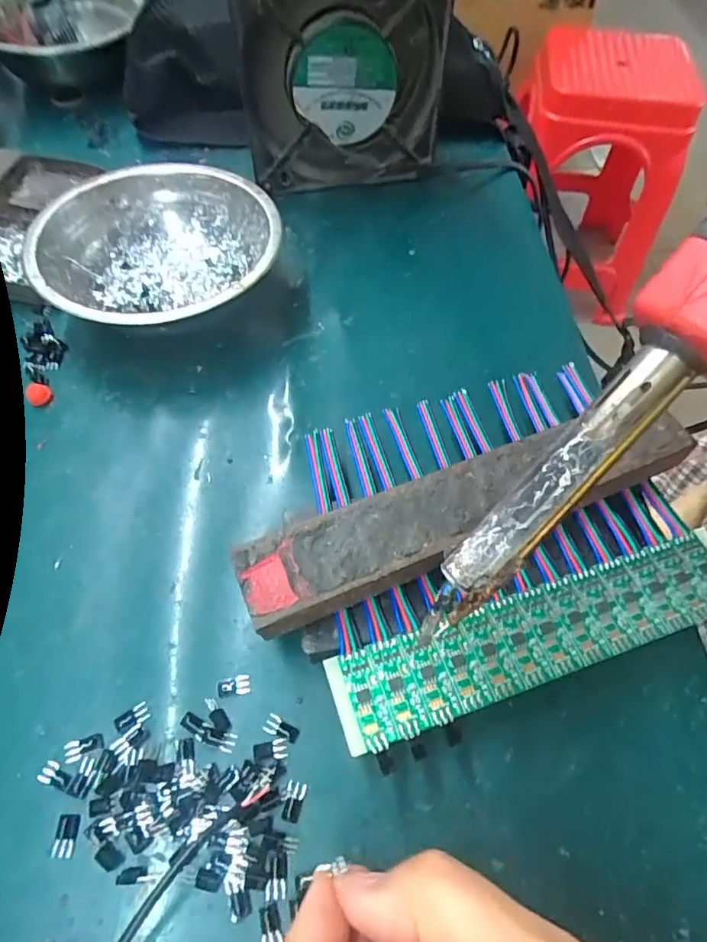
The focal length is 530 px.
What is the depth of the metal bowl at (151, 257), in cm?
29.3
